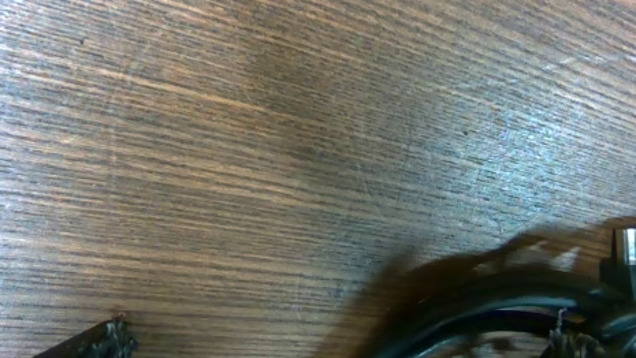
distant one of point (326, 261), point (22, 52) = point (326, 261)
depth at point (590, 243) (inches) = 5
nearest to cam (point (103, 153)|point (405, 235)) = point (103, 153)
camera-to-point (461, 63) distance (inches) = 4
